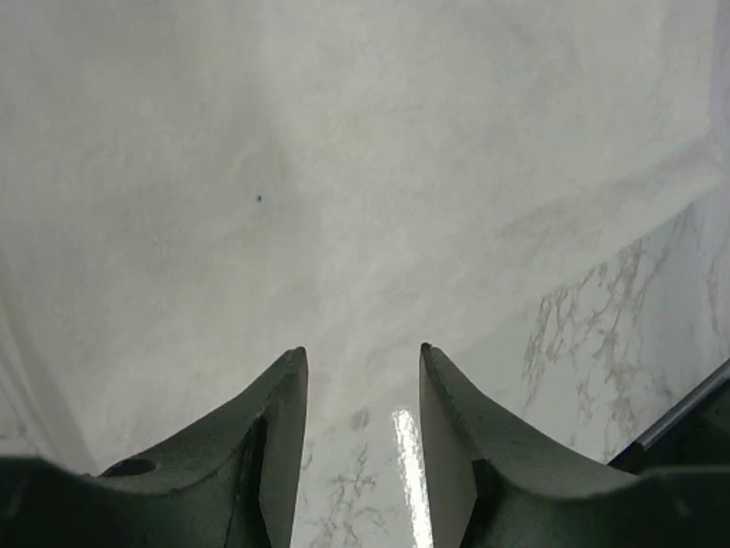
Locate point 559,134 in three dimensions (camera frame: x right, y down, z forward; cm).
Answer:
(12.0, -8.5, 34.4)

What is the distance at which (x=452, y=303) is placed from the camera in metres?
0.304

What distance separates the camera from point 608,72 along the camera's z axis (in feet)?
1.183

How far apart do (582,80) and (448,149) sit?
12.0 centimetres

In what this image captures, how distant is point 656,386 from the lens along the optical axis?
49.0 cm

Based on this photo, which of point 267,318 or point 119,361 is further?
point 267,318

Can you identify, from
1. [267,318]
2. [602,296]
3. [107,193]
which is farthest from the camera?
[602,296]

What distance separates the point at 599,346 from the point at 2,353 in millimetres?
382

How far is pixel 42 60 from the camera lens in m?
0.182

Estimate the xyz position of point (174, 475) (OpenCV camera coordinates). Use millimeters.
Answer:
(-23, 25, 67)

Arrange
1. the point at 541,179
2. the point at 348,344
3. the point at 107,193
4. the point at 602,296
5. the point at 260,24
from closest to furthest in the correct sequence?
the point at 107,193 → the point at 260,24 → the point at 348,344 → the point at 541,179 → the point at 602,296

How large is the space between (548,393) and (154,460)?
0.357 m

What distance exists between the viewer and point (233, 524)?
66 mm

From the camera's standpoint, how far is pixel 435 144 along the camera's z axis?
28.6 cm

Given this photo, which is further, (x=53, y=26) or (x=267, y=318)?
(x=267, y=318)

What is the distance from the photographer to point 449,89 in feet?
0.938

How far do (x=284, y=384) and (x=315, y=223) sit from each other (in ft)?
0.484

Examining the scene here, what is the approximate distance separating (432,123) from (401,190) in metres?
0.038

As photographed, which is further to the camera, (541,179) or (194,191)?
(541,179)

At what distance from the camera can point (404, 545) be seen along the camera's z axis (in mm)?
331

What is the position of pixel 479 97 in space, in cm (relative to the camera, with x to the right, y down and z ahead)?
(6.1, -9.4, 29.9)

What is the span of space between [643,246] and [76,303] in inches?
15.56

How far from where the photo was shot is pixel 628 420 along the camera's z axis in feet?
1.545
